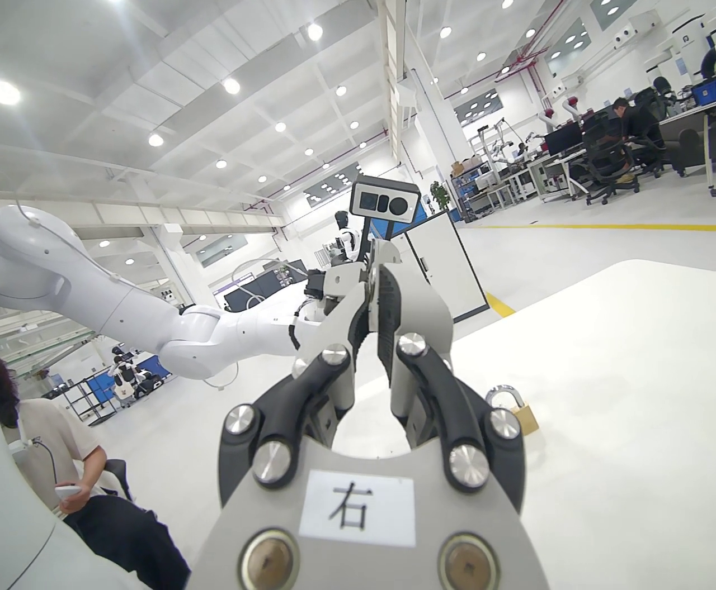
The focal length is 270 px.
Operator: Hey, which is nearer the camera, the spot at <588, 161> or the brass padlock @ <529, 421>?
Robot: The brass padlock @ <529, 421>.
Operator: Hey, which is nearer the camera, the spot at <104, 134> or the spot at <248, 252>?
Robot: The spot at <104, 134>.
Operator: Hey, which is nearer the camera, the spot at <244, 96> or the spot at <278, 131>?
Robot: The spot at <244, 96>.
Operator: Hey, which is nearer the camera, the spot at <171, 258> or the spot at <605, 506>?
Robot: The spot at <605, 506>.
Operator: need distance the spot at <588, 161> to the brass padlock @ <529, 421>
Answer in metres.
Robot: 4.39 m.
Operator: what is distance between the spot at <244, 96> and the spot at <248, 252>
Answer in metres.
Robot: 3.40 m.
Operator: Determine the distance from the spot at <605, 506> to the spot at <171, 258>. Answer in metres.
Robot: 6.06 m.
